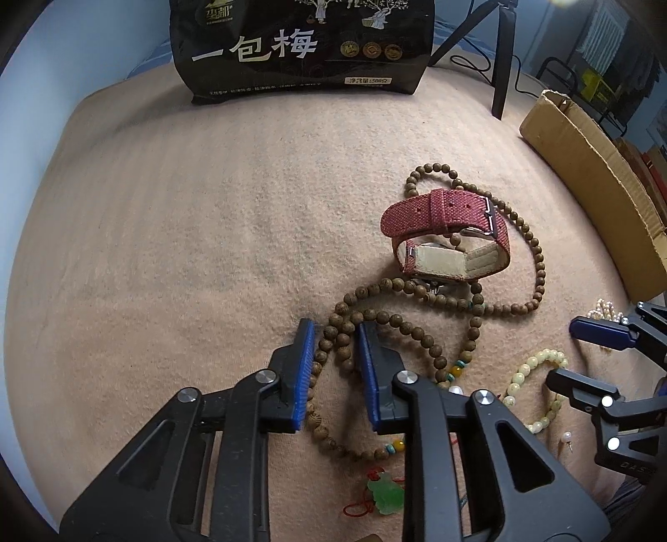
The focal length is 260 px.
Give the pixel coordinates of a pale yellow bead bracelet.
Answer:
(537, 387)

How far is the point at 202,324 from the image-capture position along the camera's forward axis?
0.111 metres

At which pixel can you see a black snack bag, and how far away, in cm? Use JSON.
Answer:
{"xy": [300, 45], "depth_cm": 15.9}

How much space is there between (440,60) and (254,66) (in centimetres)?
29.7

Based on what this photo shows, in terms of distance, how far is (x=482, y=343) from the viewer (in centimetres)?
11.6

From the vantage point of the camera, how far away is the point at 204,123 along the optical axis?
174 millimetres

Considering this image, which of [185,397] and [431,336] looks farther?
[431,336]

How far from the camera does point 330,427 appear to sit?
0.098 meters

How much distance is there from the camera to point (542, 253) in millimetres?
143

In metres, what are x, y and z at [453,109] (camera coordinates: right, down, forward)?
(0.122, -0.158, 0.208)

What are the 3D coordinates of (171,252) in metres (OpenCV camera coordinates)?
(-0.093, -0.006, 0.125)

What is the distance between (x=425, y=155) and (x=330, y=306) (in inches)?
5.16

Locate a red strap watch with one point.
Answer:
(446, 234)

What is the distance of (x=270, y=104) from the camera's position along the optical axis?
0.611ft

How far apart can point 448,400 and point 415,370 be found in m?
0.046

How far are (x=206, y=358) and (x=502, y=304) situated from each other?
162 mm

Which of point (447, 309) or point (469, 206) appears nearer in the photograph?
point (469, 206)

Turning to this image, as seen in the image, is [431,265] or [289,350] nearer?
[289,350]

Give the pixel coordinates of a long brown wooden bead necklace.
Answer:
[537,267]

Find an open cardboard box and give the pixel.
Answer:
(596, 179)

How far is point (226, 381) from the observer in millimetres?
102

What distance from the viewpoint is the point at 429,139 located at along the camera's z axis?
0.587 feet
